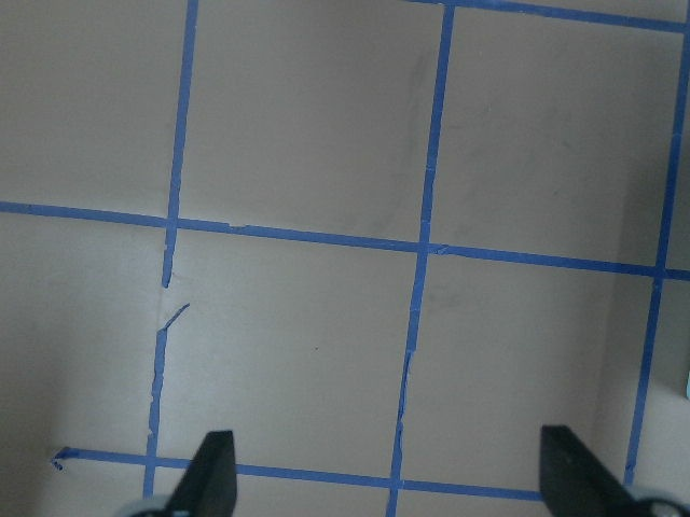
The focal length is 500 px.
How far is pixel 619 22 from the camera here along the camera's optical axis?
0.48m

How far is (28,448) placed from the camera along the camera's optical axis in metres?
0.50

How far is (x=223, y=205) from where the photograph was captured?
486 mm

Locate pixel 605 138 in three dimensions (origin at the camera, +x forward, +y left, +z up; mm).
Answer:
(490, -250, 115)

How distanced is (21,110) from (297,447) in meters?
0.42

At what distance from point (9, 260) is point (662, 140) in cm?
65.3

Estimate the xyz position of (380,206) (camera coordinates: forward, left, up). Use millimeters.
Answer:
(489, -28, 48)

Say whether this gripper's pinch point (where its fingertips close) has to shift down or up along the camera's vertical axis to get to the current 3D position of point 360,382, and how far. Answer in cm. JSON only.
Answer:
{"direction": "down", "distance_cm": 6.8}

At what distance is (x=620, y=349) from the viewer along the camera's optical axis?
19.78 inches

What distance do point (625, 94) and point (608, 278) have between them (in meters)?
0.18

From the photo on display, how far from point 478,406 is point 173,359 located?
1.013 ft

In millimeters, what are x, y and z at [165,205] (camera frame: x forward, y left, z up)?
(485, 181, 49)

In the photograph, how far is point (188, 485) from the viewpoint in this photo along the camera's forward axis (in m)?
0.12

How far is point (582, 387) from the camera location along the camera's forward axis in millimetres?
504

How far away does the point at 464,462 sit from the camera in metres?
0.51

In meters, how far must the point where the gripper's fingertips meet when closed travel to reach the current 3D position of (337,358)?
0.34

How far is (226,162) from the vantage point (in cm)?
48.4

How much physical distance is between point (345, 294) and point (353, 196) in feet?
0.32

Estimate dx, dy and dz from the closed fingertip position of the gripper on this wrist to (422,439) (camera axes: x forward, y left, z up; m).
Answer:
(0.344, -0.061, -0.127)

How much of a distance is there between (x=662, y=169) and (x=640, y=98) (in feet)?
0.24

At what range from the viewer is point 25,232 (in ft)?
1.59

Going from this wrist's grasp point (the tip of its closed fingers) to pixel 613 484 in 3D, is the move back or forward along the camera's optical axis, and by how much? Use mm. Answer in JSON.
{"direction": "back", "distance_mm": 47}
